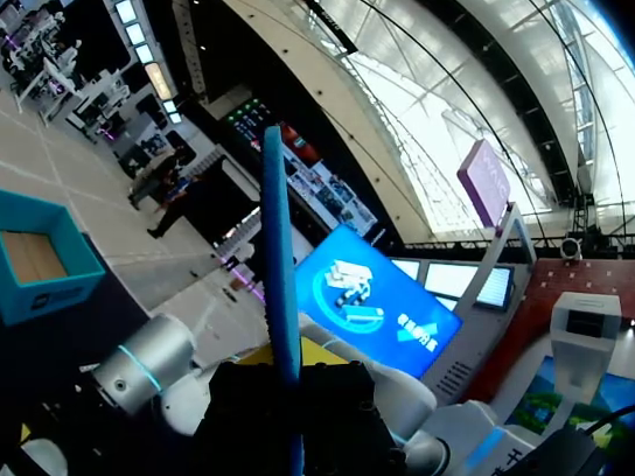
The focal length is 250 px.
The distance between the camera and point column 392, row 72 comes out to 501 centimeters.
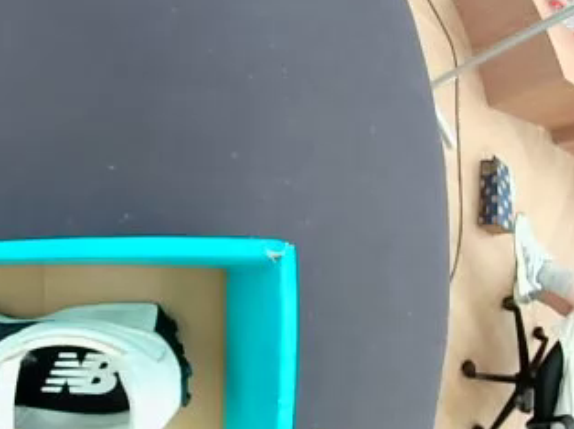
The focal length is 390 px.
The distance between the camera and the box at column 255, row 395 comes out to 21 centimeters.
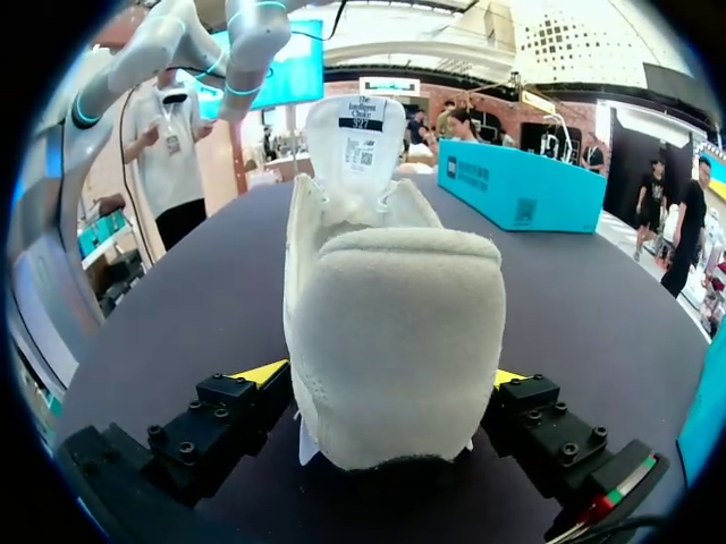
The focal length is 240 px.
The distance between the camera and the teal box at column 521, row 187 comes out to 32 centimeters.
